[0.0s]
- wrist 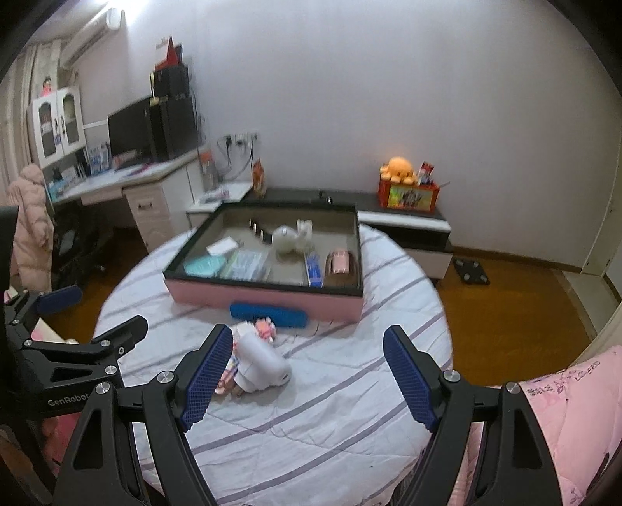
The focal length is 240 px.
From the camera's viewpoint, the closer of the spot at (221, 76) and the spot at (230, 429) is the spot at (230, 429).
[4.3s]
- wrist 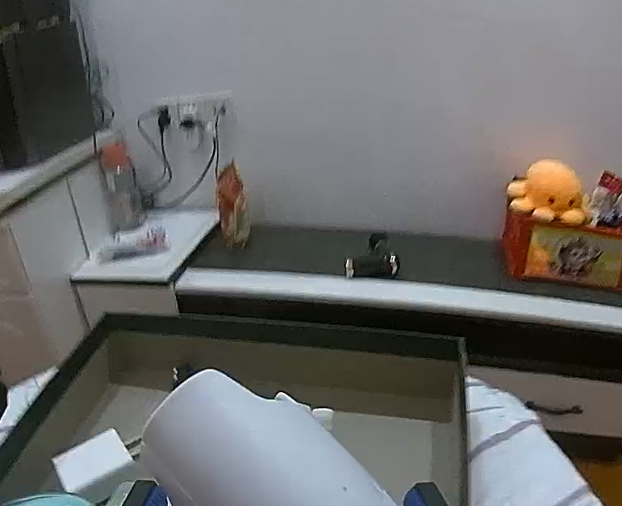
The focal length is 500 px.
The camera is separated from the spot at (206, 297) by 113.8 cm.
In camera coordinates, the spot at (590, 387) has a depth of 99.7 cm.
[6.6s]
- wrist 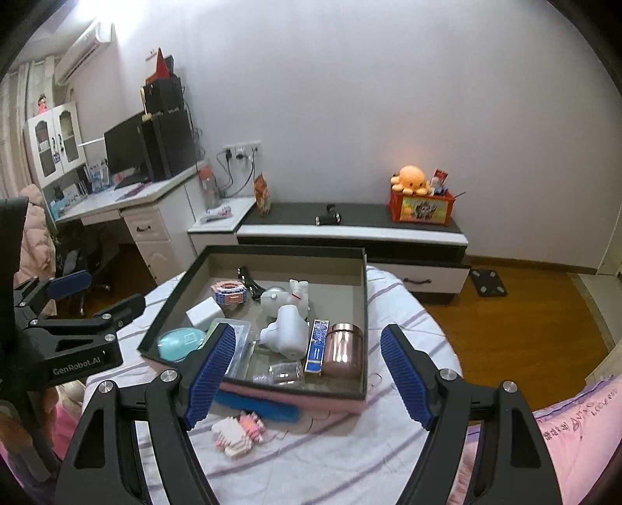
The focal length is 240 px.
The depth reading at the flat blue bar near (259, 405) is 22.1 cm.
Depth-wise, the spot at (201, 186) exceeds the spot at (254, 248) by 88.6 cm.
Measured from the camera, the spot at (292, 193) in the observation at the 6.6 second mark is 137.6 cm away.
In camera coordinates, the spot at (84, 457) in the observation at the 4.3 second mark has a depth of 27.6 cm.
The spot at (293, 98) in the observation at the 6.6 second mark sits 103.2 cm from the camera.
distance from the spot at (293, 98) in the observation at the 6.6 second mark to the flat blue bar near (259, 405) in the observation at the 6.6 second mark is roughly 130.5 cm
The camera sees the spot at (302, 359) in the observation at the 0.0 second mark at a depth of 26.0 cm.
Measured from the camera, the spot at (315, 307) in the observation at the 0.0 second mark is 29.3 cm away.
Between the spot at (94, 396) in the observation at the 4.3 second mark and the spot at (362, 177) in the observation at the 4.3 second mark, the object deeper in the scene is the spot at (362, 177) in the observation at the 4.3 second mark.
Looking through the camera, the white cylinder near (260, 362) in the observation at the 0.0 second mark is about 21.5 cm away.
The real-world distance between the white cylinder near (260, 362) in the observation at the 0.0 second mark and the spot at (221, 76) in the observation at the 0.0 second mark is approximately 154.3 cm.
